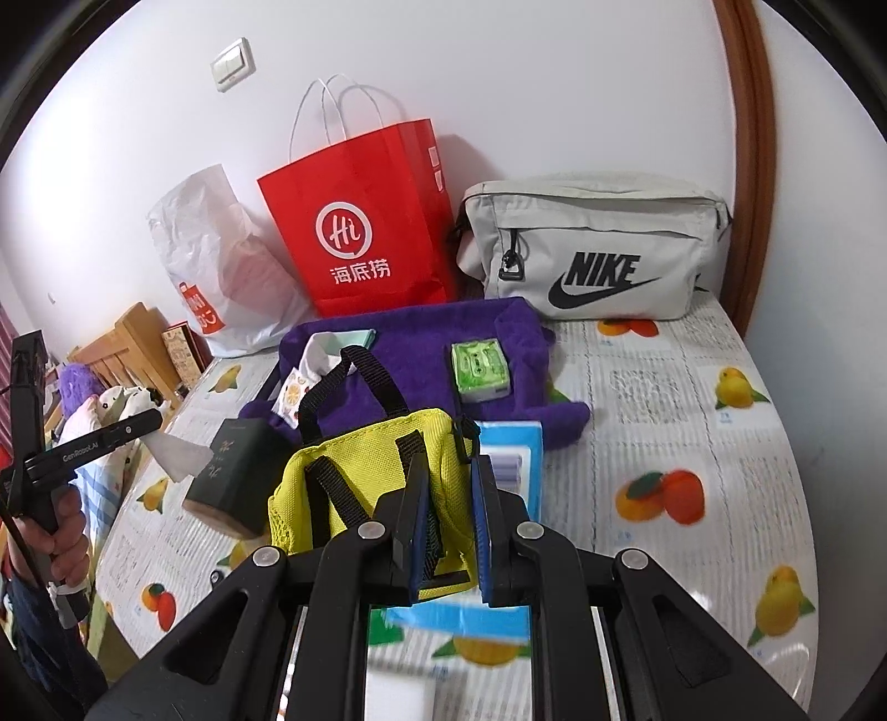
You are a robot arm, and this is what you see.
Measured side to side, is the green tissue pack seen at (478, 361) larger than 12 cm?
No.
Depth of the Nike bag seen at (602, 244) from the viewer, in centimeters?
34.6 cm.
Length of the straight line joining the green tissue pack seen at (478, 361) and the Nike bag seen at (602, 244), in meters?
0.200 m.
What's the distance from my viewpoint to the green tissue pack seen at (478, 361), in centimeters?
36.0 cm.
